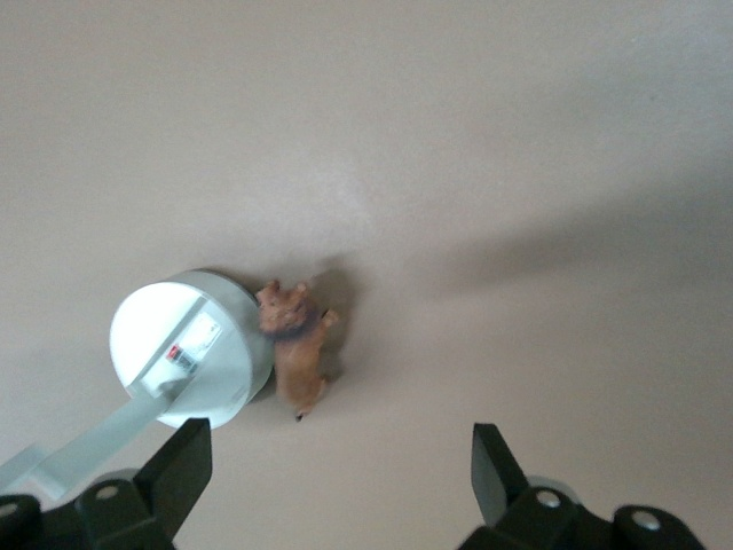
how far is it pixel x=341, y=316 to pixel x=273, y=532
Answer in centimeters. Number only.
22
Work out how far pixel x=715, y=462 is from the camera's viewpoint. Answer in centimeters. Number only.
30
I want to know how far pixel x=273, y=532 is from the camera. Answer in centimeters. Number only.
40
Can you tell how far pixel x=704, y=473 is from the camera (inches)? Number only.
12
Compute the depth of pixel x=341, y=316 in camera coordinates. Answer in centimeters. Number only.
33
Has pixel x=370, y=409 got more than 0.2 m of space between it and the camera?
Yes.
